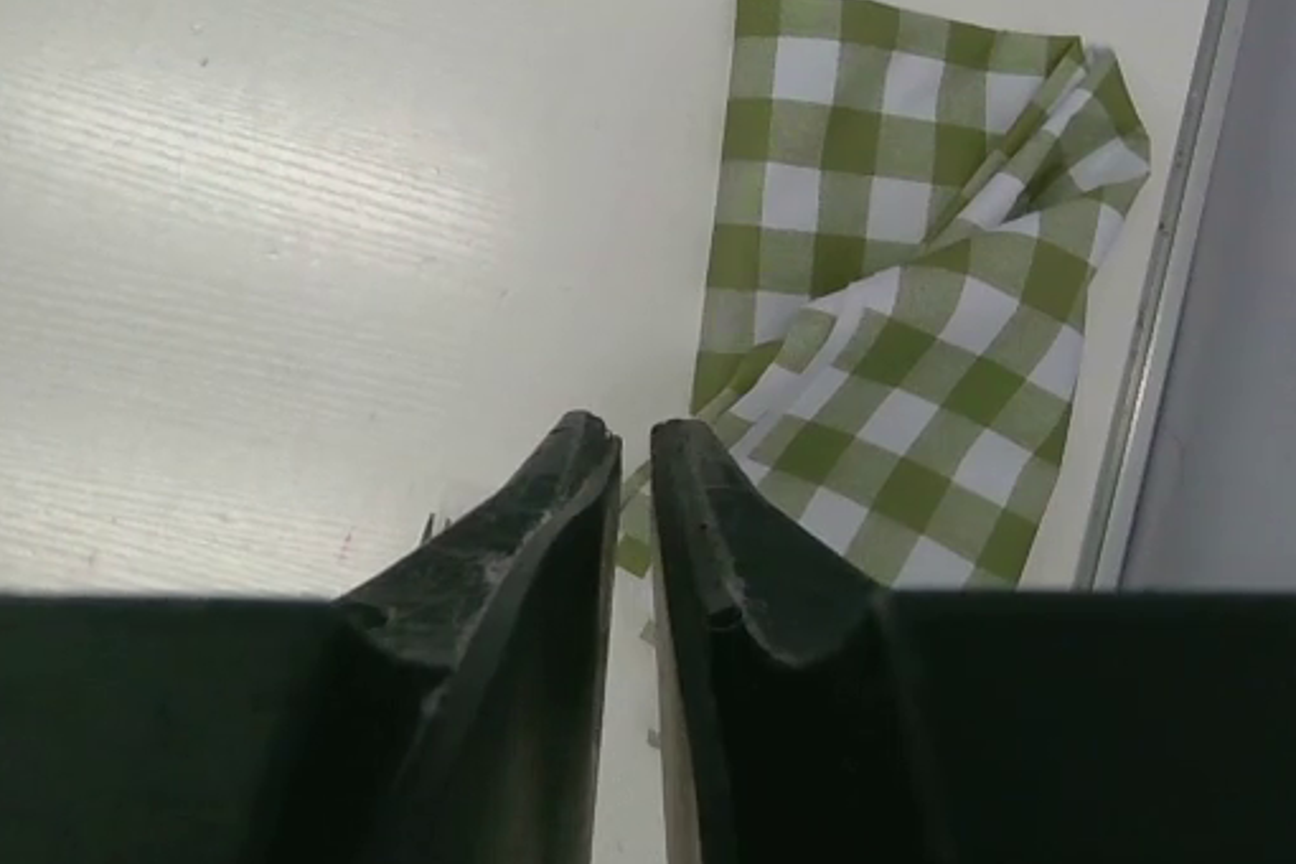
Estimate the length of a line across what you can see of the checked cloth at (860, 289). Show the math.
Real size ~ 14.0 cm
Edges: (709, 272), (1082, 315)
Size in the image = sqrt((1082 - 709)**2 + (315 - 272)**2) = 375 px
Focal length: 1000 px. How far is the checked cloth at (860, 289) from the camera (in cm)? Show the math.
Depth = focal length * real size / size in the image = 1000 * 14.0 / 375 = 37.3 cm
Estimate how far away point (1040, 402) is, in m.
0.38
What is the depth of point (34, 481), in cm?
36.6
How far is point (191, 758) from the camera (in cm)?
3.0
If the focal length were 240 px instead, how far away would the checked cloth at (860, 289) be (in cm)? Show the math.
Depth = focal length * real size / size in the image = 240 * 14.0 / 375 = 9.0 cm
